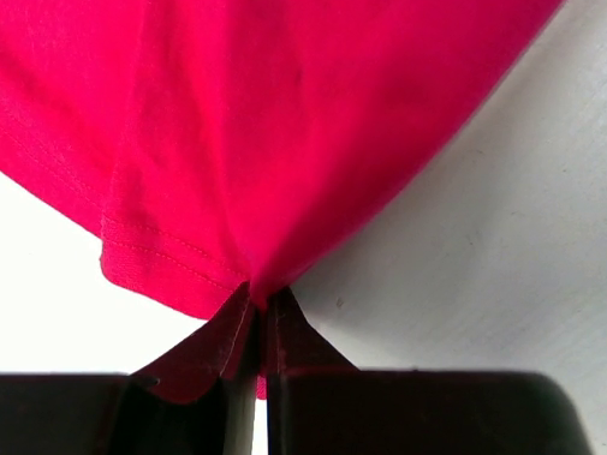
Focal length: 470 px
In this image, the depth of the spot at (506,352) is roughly 4.8 inches.
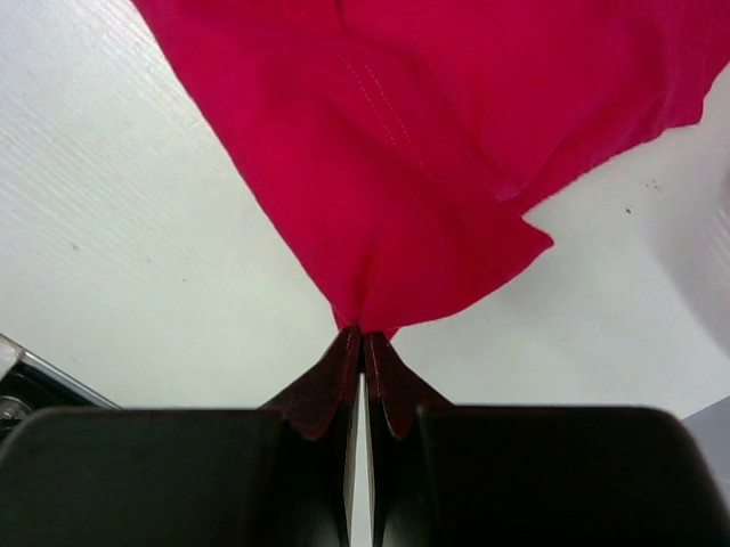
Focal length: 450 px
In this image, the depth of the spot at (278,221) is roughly 9.5 inches.
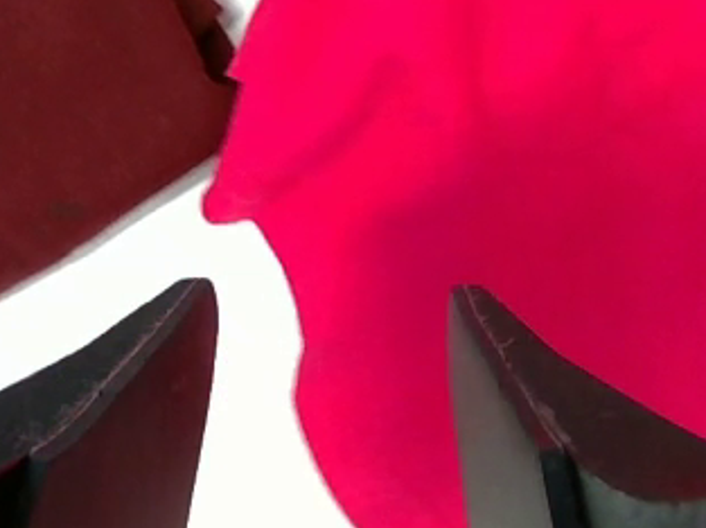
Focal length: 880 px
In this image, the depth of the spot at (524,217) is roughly 8.5 inches.
